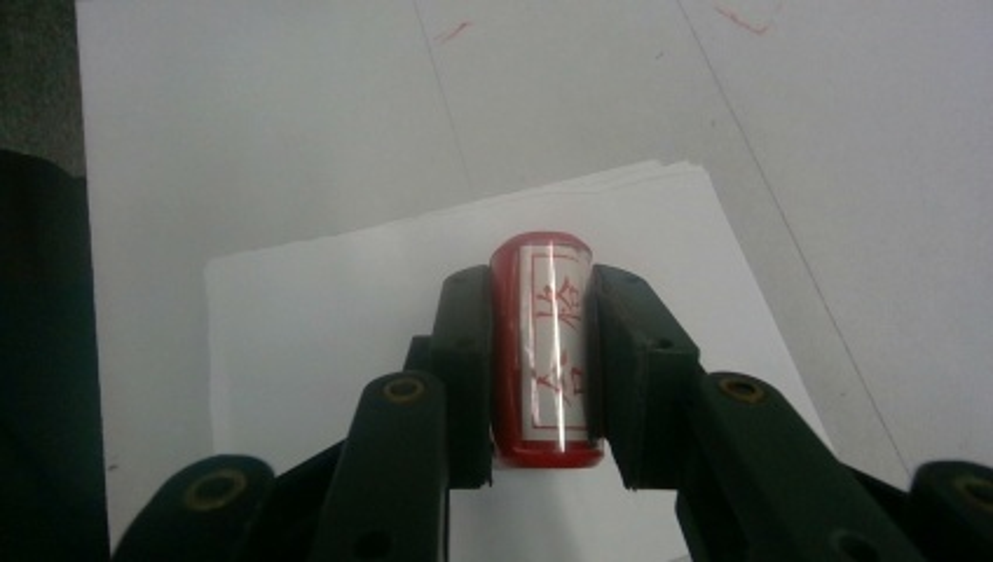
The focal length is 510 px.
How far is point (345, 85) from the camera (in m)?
0.160
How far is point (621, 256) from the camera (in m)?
0.148
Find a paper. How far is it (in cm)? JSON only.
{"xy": [322, 303], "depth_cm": 13.8}
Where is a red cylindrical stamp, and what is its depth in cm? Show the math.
Pixel: (542, 261)
Edges: (542, 232), (548, 466)
Span in the image = √((548 - 542)² + (466 - 232)²) = 234 px
True span ≈ 4.2 cm
Depth = focal length · true span / span in the image = 510 · 4.2 / 234 = 9.2 cm
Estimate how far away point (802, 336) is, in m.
0.146
